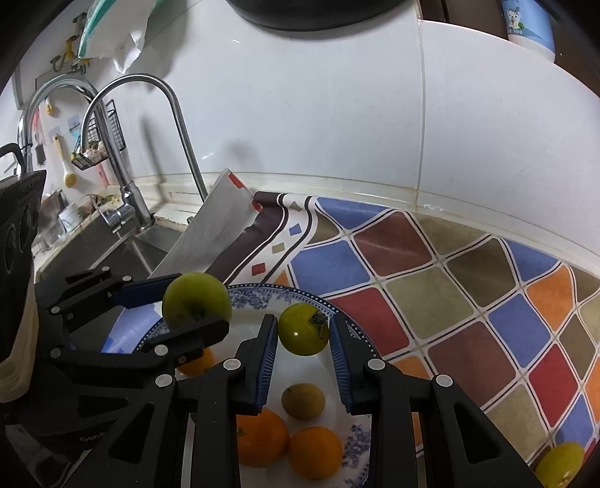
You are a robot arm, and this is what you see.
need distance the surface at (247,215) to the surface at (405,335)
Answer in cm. 23.6 cm
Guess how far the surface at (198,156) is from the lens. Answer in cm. 34.2 cm
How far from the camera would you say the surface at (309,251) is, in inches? 10.1 in
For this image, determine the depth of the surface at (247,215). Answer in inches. 11.7 in
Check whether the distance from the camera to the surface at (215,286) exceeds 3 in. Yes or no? yes
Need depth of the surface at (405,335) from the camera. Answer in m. 0.167 m
